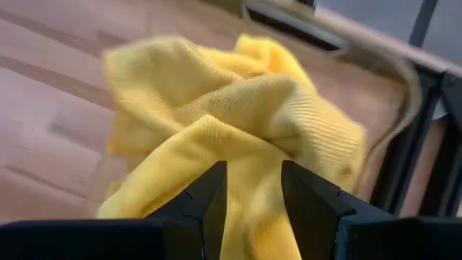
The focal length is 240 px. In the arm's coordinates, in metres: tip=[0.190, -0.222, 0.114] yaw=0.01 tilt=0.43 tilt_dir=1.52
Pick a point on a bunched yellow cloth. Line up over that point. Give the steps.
Bunched yellow cloth: pixel (238, 123)
Going straight down, the gripper lands at: (250, 164)
Offset right in the image ≈ -0.008 m
Offset up in the image ≈ 0.025 m
Image right, in the arm's axes = (cos(yaw), sin(yaw)) = (cos(0.01), sin(0.01)) = (1.000, 0.010)
Image up, in the arm's axes = (-sin(yaw), cos(yaw)) = (-0.010, 1.000)
Move = offset right × image right + offset up × image up = -0.008 × (1.000, 0.010) + 0.025 × (-0.010, 1.000) = (-0.008, 0.025) m
Goal = tip + move = (0.190, -0.222) + (-0.008, 0.025) = (0.182, -0.197) m
Distance to move = √((-0.008)² + 0.025²) = 0.026 m
Lined up already (within 0.02 m)? 0.026 ≥ 0.02, so no
